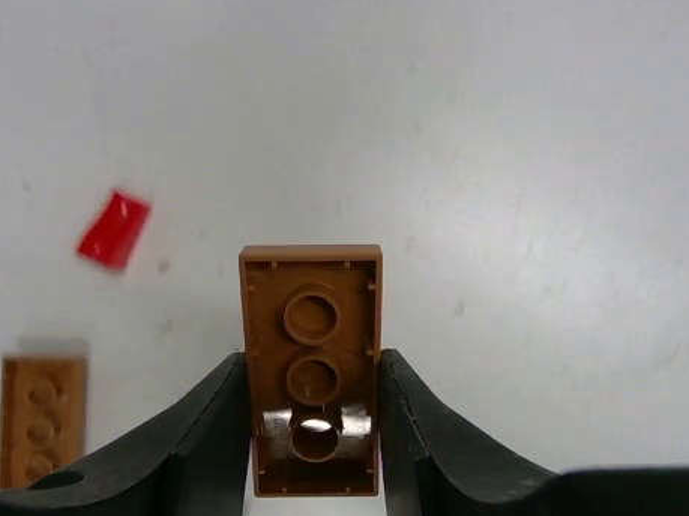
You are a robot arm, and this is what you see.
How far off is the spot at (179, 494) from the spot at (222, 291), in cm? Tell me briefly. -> Straight line: 18.5cm.
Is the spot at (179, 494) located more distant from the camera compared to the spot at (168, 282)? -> No.
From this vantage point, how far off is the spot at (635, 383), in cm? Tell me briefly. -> Estimated at 25.7cm.
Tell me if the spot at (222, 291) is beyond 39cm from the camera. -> No.
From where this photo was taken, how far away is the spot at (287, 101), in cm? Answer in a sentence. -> Its depth is about 26.5cm.
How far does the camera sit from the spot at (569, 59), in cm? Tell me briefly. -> 26.9cm or so.
